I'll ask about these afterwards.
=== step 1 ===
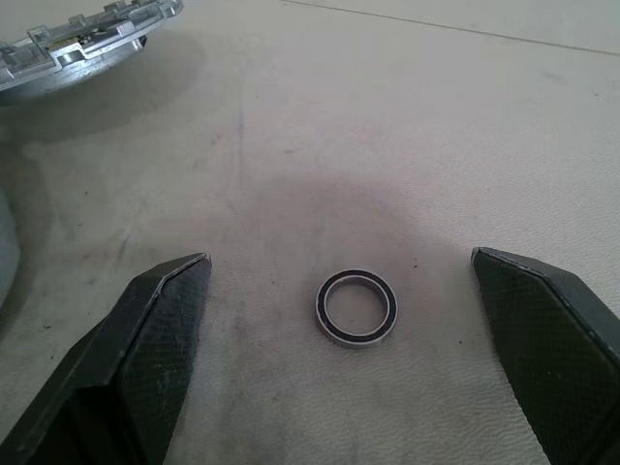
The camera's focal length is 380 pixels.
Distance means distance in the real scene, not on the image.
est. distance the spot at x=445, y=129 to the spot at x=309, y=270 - 3 inches
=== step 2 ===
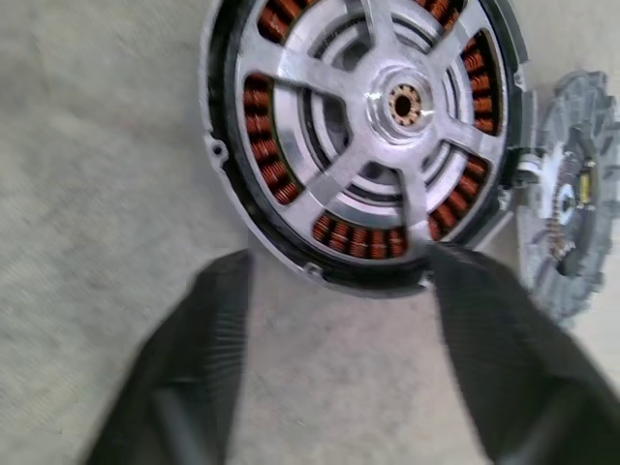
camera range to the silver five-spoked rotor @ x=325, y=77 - 4 inches
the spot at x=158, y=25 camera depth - 4 inches
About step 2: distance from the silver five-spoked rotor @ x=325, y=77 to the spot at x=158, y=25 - 2 inches
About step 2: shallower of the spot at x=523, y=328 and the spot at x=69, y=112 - The spot at x=523, y=328
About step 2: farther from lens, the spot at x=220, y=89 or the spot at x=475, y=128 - The spot at x=475, y=128
